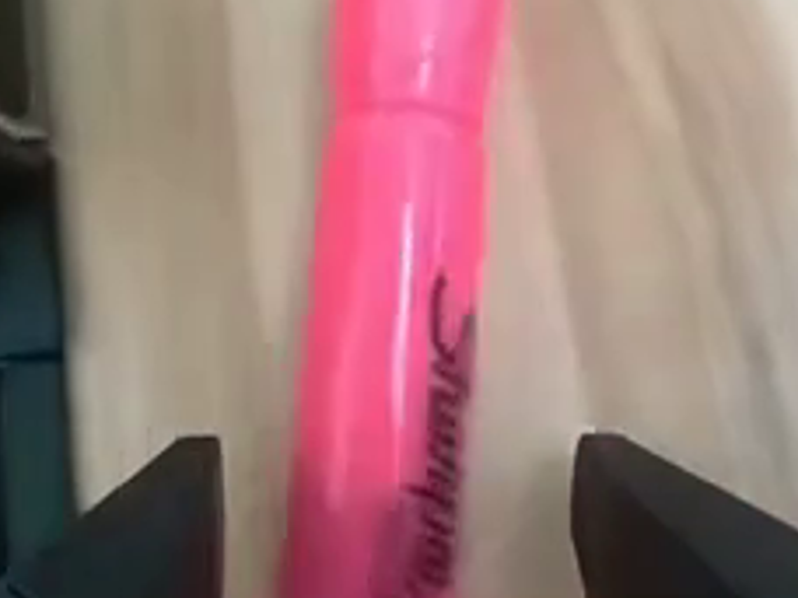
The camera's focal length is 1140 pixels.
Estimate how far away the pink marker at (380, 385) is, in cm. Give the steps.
Physical span ≈ 1.6 cm
Opposite edges: (300, 378), (471, 394)
Span in the image = √((471 - 300)² + (394 - 378)²) = 172 px
Depth = focal length · physical span / span in the image = 1140 · 1.6 / 172 = 10.6 cm
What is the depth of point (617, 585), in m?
0.09
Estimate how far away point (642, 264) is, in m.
0.11
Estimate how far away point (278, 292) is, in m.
0.12
